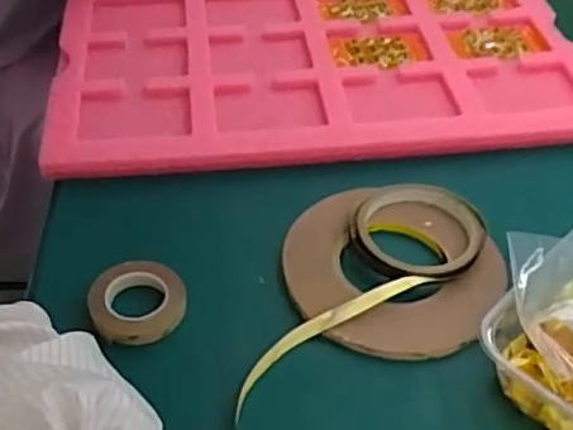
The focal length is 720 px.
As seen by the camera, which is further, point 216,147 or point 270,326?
point 216,147

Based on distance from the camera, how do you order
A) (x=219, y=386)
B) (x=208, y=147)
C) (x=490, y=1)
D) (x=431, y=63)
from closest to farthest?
(x=219, y=386) → (x=208, y=147) → (x=431, y=63) → (x=490, y=1)

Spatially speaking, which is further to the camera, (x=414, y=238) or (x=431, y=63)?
(x=431, y=63)

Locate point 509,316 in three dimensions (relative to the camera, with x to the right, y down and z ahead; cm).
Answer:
(14.3, 6.5, 46.5)

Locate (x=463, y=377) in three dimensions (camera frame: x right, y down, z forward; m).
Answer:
(0.111, 0.102, 0.456)

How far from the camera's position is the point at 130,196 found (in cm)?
58.0

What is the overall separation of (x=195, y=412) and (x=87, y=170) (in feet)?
0.797

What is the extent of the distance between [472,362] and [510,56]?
1.209ft

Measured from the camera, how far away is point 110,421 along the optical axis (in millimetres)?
345

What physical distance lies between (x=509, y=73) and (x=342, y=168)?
20.0cm

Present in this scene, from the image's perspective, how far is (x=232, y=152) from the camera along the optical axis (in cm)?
58.8

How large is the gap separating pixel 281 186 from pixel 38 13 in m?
0.477

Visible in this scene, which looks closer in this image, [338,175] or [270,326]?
[270,326]

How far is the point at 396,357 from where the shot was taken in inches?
18.21

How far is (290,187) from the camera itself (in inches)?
22.74

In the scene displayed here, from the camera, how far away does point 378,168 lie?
60.5 centimetres

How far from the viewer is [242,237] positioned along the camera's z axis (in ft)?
1.767

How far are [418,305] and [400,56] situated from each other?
0.312 m

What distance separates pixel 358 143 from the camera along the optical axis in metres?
0.598

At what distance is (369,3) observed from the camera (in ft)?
2.561

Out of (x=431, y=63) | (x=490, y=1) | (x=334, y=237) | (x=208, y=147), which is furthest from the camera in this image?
(x=490, y=1)

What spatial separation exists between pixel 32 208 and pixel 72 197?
1.370 ft

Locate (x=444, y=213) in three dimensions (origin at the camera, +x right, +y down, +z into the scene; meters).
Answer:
(0.118, -0.001, 0.542)
